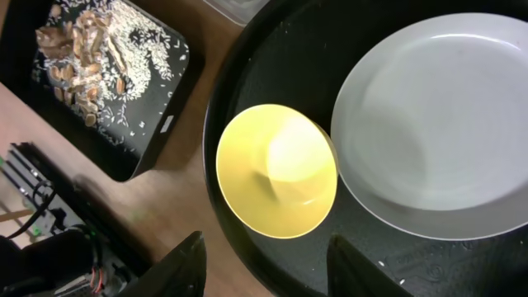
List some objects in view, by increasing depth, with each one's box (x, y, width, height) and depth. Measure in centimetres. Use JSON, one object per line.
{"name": "white plate", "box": [332, 13, 196, 224], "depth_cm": 23.8}
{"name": "round black tray", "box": [203, 0, 325, 296], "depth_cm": 27.2}
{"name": "yellow cup", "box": [216, 104, 122, 134], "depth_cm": 28.8}
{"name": "brown almond", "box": [116, 78, 9, 17], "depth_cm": 34.0}
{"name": "brown almond", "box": [87, 63, 14, 12], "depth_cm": 35.0}
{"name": "black rectangular tray", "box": [0, 0, 204, 182], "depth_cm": 35.2}
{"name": "brown almond", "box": [87, 87, 11, 14], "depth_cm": 35.9}
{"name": "brown almond", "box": [85, 114, 12, 13], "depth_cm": 36.5}
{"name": "brown almond", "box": [62, 64, 12, 17], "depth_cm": 36.6}
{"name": "brown almond", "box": [64, 91, 10, 15], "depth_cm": 37.2}
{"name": "brown almond", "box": [49, 66, 12, 15], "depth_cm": 37.6}
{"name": "brown almond", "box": [54, 87, 10, 14], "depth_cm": 37.7}

